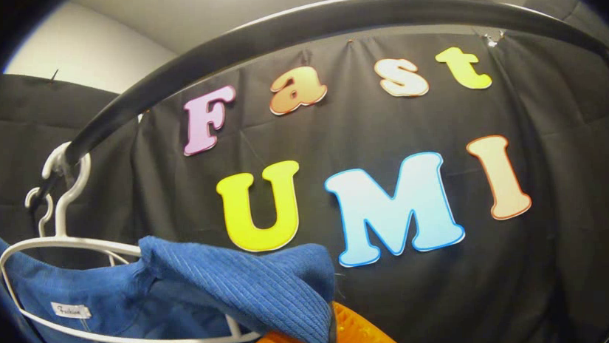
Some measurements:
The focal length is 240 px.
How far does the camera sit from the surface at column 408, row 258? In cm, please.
Maybe 52.4 centimeters.
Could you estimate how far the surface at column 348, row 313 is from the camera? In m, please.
The surface at column 348, row 313 sits about 0.110 meters away.
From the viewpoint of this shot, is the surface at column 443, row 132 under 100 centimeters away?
yes
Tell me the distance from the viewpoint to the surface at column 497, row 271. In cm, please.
Maybe 44.4 centimeters.
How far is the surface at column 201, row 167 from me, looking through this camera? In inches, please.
31.8 inches, roughly.
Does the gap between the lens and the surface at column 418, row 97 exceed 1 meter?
no
